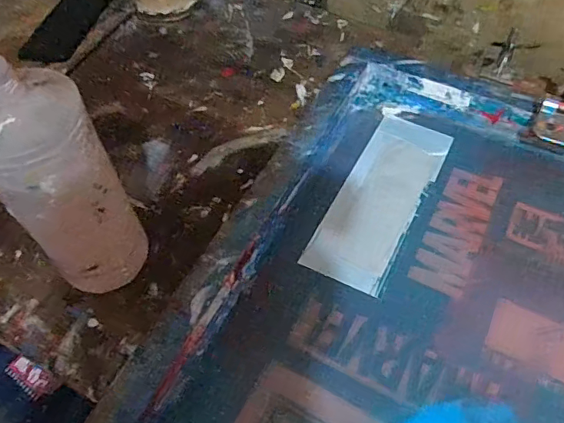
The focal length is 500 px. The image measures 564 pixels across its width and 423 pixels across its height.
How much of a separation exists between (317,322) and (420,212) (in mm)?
159

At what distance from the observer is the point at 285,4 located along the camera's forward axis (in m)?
0.722

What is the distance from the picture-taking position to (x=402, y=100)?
0.599 m

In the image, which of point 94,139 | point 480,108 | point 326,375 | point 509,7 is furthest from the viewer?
point 509,7

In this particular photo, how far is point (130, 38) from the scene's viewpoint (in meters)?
0.673

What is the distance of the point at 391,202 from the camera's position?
0.517m

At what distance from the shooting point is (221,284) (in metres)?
0.423

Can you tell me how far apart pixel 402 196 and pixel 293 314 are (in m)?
0.173

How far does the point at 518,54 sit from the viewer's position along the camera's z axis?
2.130 feet

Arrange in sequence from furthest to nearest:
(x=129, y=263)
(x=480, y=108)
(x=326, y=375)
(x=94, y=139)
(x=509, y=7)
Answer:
(x=509, y=7) > (x=480, y=108) > (x=129, y=263) > (x=326, y=375) > (x=94, y=139)

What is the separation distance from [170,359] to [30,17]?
2.184ft

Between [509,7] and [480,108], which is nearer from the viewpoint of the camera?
[480,108]

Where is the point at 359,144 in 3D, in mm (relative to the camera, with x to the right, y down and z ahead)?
(87, -75, 566)

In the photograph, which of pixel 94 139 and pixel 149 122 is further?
pixel 149 122

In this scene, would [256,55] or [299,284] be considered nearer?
[299,284]

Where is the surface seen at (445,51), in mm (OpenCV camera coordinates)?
(230, -226, 702)

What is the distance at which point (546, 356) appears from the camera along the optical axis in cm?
42.8

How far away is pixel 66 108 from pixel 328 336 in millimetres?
275

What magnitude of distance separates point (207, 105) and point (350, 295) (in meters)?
0.292

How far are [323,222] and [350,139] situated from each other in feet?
0.396

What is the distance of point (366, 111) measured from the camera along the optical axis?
1.936 ft

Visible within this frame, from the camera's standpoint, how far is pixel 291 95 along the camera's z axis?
2.013ft

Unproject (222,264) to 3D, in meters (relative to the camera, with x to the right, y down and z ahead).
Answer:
(-0.051, 0.045, 0.431)
